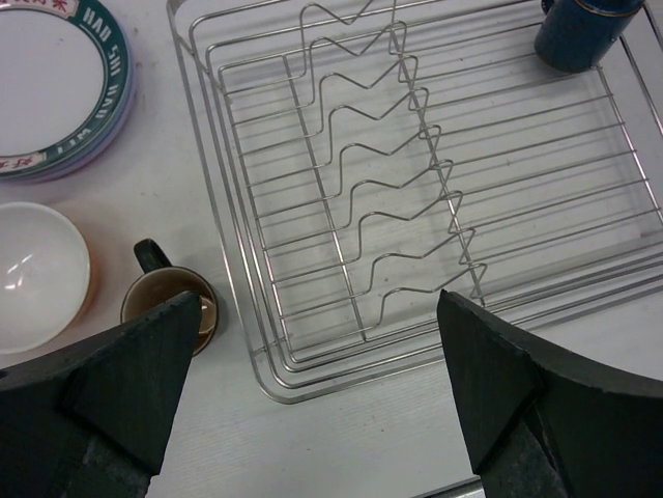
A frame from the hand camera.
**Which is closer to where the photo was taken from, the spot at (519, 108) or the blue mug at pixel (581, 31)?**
blue mug at pixel (581, 31)

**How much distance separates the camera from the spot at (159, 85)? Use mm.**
395

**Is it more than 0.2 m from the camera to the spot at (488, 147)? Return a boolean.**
true

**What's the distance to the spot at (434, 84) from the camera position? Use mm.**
409

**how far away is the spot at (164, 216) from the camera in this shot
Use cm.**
37.5

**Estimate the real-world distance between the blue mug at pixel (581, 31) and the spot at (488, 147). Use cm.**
11.9

